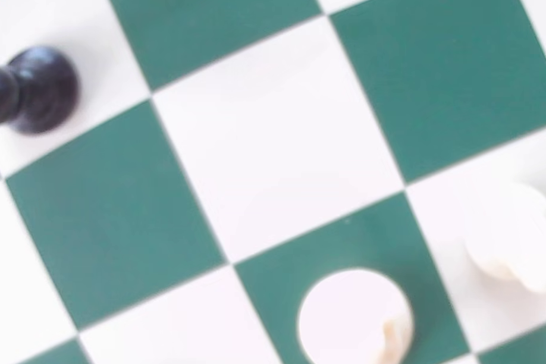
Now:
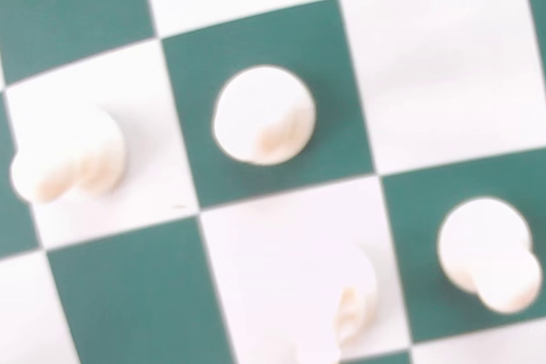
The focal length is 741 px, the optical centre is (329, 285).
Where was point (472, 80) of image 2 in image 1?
out of view
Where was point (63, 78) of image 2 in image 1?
out of view
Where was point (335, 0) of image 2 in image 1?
[70, 341]
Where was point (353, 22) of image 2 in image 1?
[91, 358]
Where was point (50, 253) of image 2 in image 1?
out of view
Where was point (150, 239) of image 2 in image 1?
out of view
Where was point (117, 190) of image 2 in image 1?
out of view
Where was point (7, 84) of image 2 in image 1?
out of view
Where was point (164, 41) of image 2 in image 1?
out of view
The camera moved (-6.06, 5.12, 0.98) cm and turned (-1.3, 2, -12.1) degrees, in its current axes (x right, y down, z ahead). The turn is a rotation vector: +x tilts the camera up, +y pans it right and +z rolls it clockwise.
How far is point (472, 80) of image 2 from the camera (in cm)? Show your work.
In image 1: out of view, so can't triangulate
Estimated depth ≈ 13.7 cm
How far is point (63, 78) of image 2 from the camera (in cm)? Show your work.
In image 1: out of view, so can't triangulate
Estimated depth ≈ 13.7 cm
